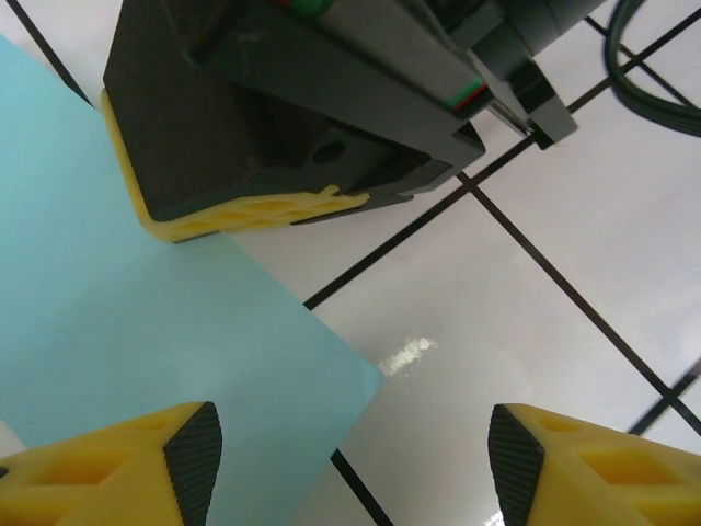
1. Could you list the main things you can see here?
I can see a light blue sheet, a white surface with black lines, two yellow gripper fingers with dark ridged pads, a black device with a yellow edge, and a dark cable.
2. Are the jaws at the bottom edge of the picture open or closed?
The gripper is open, with a clear gap between its two jaws.
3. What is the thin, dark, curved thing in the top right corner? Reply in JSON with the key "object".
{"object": "cable"}
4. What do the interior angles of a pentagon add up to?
The interior angles of a pentagon add up to 540 degrees.
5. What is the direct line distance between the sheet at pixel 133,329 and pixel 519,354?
134mm
